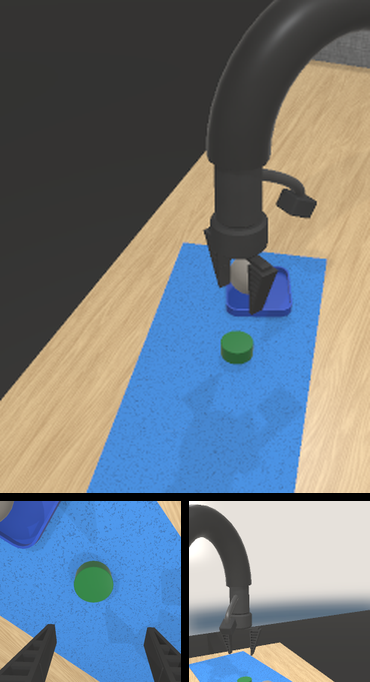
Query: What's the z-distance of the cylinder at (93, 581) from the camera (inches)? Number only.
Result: 7.2
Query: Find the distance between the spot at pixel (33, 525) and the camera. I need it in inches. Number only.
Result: 6.8
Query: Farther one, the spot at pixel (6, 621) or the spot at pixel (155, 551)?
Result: spot at pixel (6, 621)
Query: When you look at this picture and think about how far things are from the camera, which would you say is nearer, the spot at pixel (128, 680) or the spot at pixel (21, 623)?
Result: spot at pixel (21, 623)
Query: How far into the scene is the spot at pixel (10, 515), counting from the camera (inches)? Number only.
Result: 6.7
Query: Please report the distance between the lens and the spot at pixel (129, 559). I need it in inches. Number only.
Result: 7.6
